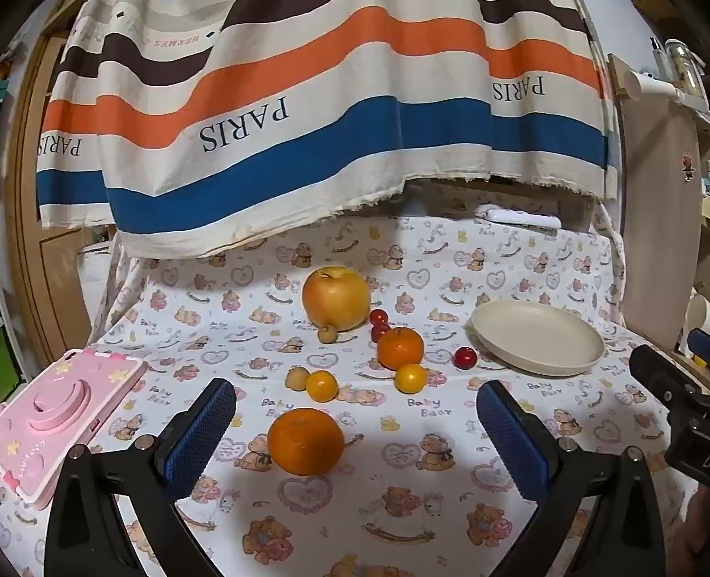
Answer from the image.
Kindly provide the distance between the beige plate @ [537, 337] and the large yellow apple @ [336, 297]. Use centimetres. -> About 27.9cm
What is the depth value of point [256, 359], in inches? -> About 12.2in
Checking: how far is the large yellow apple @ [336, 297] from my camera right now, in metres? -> About 0.340m
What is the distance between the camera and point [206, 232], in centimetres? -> About 32.6cm
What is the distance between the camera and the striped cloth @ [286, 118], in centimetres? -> About 30.7cm
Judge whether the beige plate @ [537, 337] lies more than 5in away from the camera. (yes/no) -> Yes
